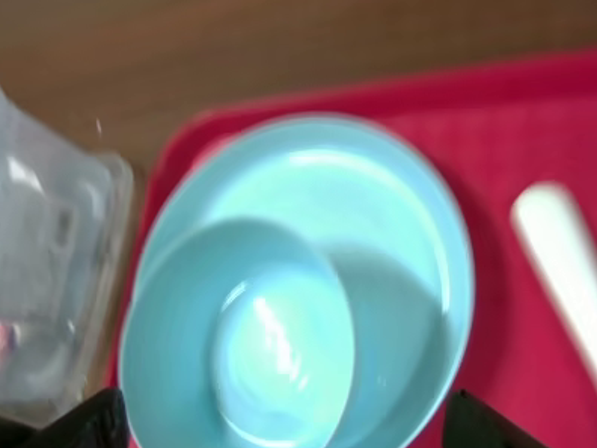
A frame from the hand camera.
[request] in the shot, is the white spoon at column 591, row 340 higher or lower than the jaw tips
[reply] Higher
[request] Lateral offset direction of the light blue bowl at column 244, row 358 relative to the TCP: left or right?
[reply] Left
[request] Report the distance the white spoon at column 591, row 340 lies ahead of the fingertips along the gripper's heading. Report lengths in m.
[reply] 0.080 metres
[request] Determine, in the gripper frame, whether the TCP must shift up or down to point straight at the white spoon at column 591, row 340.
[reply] Down
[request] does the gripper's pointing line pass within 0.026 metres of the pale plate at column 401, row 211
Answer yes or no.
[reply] No
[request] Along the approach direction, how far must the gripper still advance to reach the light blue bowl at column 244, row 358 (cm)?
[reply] 13.5 centimetres
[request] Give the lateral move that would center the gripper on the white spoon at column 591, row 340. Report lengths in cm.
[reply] 11.6 centimetres right
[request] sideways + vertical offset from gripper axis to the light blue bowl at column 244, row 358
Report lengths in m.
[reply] 0.022 metres left, then 0.095 metres down
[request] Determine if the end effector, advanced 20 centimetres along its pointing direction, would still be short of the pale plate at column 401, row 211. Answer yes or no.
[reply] No
